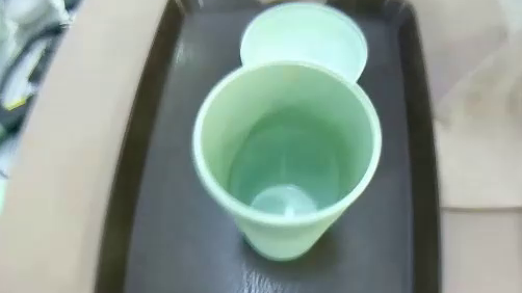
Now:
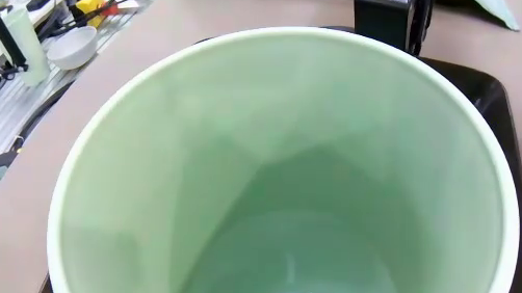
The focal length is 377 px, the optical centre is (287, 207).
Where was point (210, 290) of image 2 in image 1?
[250, 160]
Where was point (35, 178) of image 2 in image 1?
[61, 121]
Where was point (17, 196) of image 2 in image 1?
[48, 140]
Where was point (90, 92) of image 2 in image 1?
[85, 44]
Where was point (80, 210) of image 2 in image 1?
[216, 121]
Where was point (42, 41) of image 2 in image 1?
out of view
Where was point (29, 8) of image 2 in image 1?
out of view
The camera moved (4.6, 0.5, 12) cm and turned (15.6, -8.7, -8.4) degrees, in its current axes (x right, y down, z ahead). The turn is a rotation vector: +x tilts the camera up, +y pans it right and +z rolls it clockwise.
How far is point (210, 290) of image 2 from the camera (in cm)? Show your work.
Same point in image 1: (250, 160)
Lens distortion: small
With the camera's turn undone = (250, 160) rotated by (-15.6, 8.7, 8.4) degrees = (307, 262)
Disparity in x = 307 - 210 = 97 px
Pixels from centre = 307 - 287 = 20 px
Depth = (focal length * move right - pixels from centre * move ahead) / disparity = (377 * 4.6 - 20 * 12) / 97 = (1734.2 - 240) / 97 = 1494.2 / 97 = 15.4 cm
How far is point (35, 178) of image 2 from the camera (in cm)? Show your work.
Same point in image 1: (61, 121)
Lens distortion: too large to triangulate
Depth by eye: about 29.2 cm
